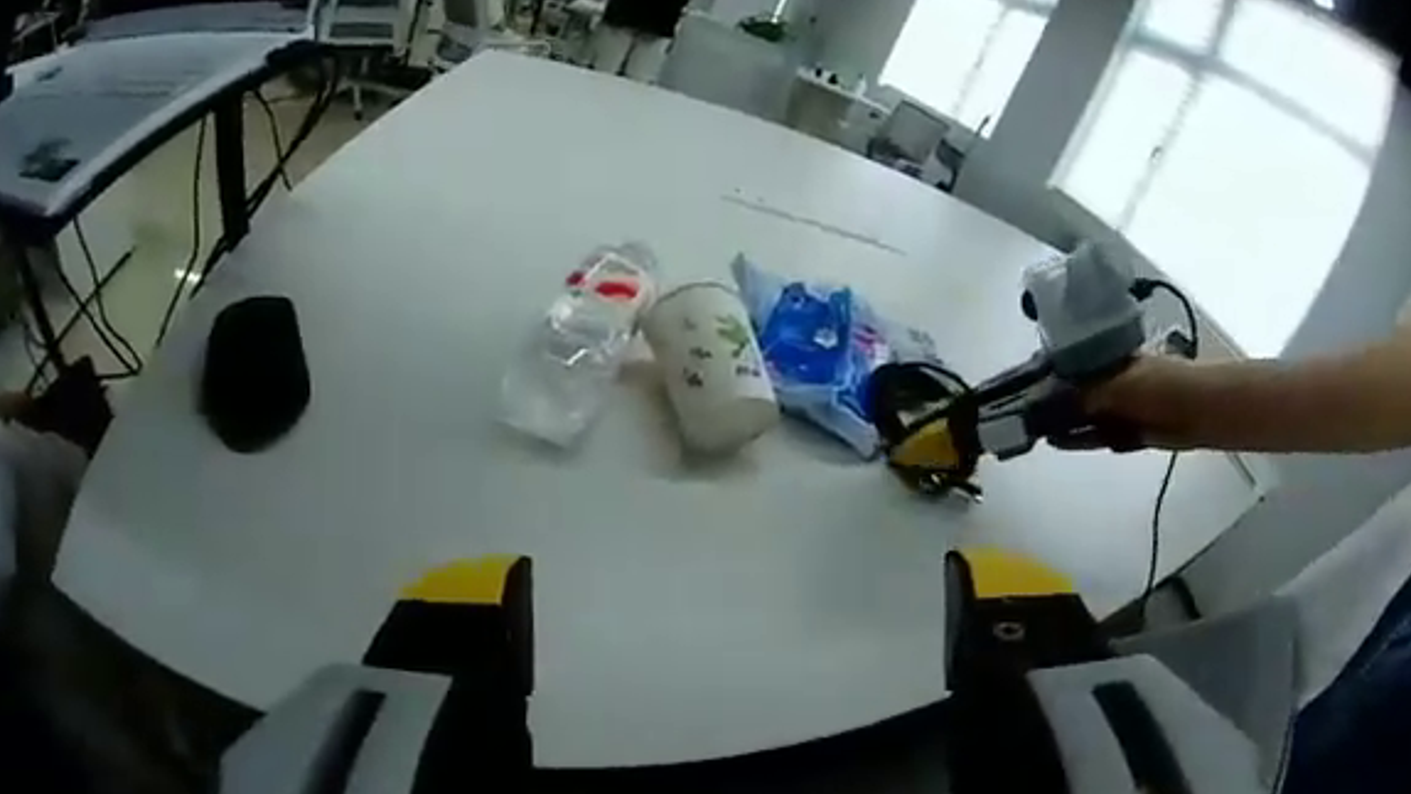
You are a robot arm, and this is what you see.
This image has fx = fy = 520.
If both were the same real size, which would look smaller in the photo: the blue packet near [824, 338] or the plastic bottle near [561, 374]?
Answer:
the blue packet
If you tore the picture into two strips with a vertical tear separating the blue packet near [824, 338] from the plastic bottle near [561, 374], which strip would the blue packet near [824, 338] be on, the right or left strip?
Answer:
right
Working right-to-left across the frame, which of the blue packet near [824, 338] and the plastic bottle near [561, 374] gets handled last, the blue packet near [824, 338] or the plastic bottle near [561, 374]?
Answer:
the plastic bottle
Moving straight at a fixed speed, which of the plastic bottle near [561, 374] or the blue packet near [824, 338] would take the camera more seconds to touch?
Answer:
the blue packet
